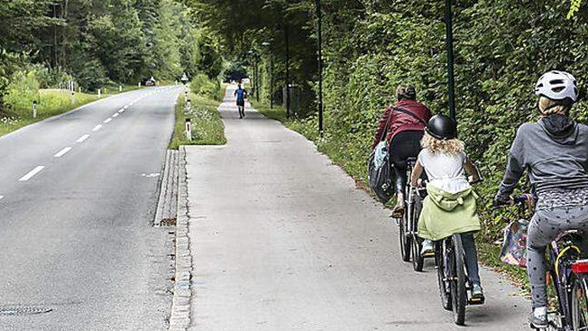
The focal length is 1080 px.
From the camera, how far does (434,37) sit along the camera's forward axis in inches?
628

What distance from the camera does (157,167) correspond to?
24602mm

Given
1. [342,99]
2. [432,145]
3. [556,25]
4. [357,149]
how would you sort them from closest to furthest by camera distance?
[432,145]
[556,25]
[357,149]
[342,99]

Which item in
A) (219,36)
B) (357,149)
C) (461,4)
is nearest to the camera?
(461,4)

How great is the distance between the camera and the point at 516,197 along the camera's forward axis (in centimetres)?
672

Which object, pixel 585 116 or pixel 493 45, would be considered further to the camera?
pixel 493 45

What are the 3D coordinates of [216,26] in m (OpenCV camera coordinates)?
(-3.22, -5.80, 44.95)

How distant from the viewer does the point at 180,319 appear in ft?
27.9

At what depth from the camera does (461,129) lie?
14354mm

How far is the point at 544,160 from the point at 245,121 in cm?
3774

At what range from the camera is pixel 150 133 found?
37.4 metres

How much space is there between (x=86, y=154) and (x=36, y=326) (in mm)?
19775

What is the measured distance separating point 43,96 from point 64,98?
12.2 feet

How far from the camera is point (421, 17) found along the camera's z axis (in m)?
17.1

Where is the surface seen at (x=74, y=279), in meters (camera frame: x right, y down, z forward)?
(-2.21, 1.14, 10.91)

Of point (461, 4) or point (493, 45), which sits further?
point (461, 4)

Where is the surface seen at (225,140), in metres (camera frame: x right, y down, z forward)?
(-1.96, -0.72, 30.70)

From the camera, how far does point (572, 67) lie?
10.4m

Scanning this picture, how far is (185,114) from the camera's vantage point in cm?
4104

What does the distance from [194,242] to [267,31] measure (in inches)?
1341

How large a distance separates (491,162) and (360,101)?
37.7ft

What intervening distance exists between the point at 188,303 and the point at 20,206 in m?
8.84

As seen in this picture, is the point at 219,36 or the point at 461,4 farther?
the point at 219,36
